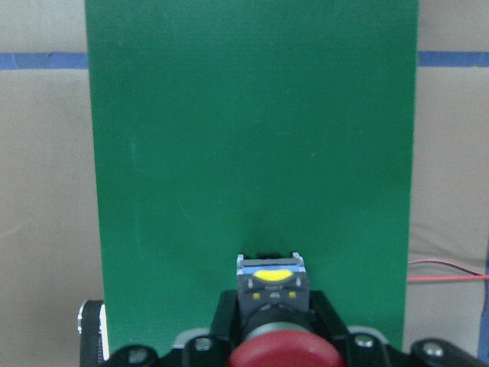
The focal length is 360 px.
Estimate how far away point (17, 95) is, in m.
0.230
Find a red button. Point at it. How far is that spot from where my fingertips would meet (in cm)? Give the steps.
Where the fingertips would meet: at (272, 311), depth ≈ 16.0 cm
Red button: at (284, 353), depth ≈ 11.4 cm
Forward = object depth − fingertip depth = 11.4 − 16.0 = -4.6 cm
Right of the fingertips ≈ 0.1 cm
Down from the fingertips ≈ -0.3 cm
Total distance = √(forward² + right² + down²) = √((-4.6)² + 0.1² + (-0.3)²) = 4.6 cm
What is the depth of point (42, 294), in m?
0.248
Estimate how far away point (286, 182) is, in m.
0.169
